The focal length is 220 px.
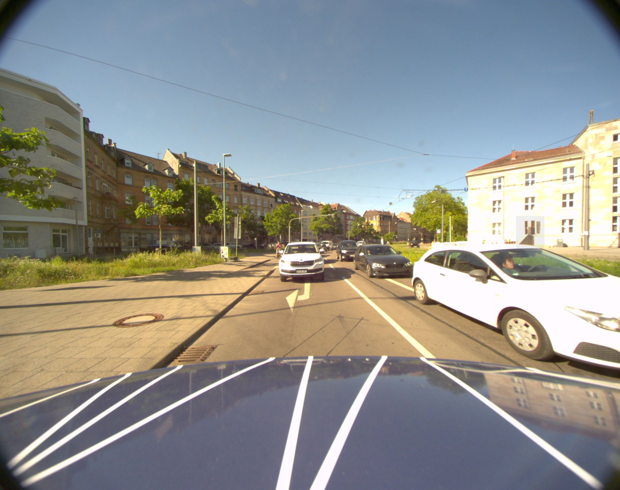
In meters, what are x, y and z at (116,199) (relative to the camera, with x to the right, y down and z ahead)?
(-31.32, -7.65, 35.00)

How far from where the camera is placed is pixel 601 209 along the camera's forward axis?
27.0 m

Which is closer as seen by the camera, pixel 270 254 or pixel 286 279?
pixel 286 279

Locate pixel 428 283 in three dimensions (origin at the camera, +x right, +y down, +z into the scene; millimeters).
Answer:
(2559, 777, 4756)

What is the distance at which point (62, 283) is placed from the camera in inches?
316

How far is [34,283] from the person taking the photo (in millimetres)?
7400

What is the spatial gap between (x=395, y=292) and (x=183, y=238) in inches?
2056

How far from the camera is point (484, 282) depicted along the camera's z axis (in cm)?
330

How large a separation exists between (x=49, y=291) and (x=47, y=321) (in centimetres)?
414

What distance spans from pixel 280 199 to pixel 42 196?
6714 cm

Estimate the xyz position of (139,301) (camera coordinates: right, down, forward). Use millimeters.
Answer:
(-4792, 1496, 6061)

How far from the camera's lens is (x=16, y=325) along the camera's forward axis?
13.8 feet

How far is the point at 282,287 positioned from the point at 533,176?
44.2m

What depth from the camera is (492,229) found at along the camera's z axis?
3456 cm

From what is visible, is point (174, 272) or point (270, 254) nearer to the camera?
point (174, 272)

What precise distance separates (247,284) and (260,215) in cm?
6002

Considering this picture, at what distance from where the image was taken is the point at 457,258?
4089 mm

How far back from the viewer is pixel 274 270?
44.4ft

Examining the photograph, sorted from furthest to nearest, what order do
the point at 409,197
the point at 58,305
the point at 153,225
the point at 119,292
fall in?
1. the point at 153,225
2. the point at 409,197
3. the point at 119,292
4. the point at 58,305

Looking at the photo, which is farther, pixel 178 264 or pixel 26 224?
pixel 26 224

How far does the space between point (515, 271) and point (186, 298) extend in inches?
309

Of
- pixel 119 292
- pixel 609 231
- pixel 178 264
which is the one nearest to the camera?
pixel 119 292

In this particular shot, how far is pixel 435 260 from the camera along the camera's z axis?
4.97m
